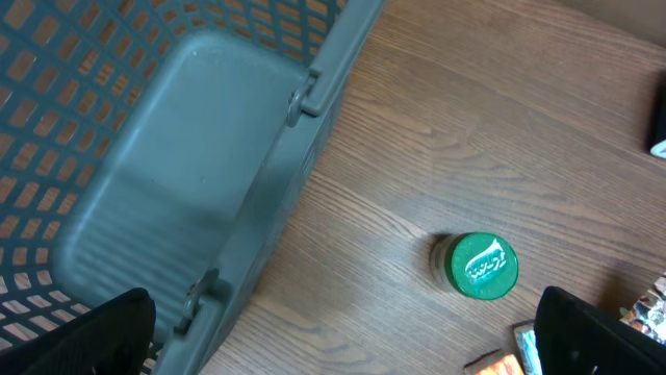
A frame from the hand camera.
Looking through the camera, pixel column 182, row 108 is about 43.9 centimeters away.
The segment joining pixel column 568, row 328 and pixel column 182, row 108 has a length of 46.1 centimeters.
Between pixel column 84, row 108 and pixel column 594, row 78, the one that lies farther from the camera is pixel column 594, row 78.
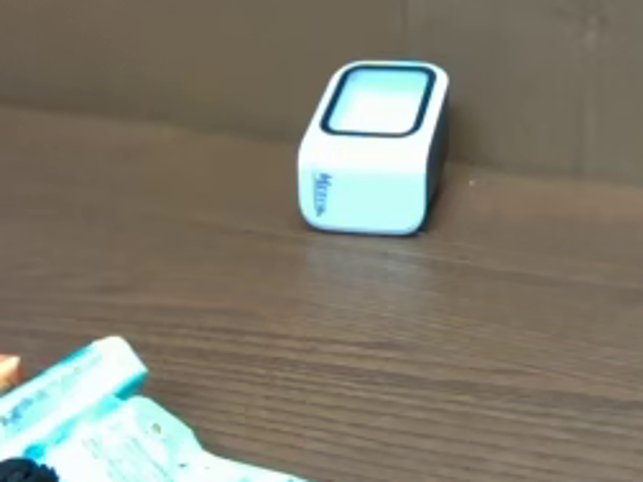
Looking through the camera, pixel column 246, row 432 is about 40.4 centimeters away.
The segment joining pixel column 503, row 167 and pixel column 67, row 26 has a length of 46.3 centimeters.
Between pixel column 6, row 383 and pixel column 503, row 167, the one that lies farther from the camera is pixel column 503, row 167.
